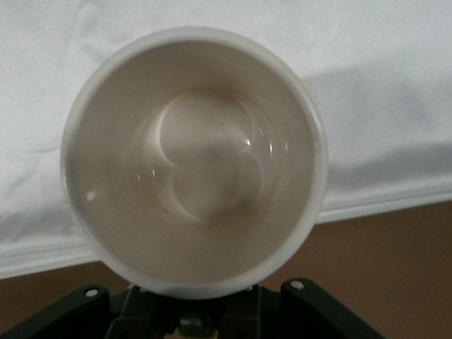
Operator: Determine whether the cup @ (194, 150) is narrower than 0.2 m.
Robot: Yes.
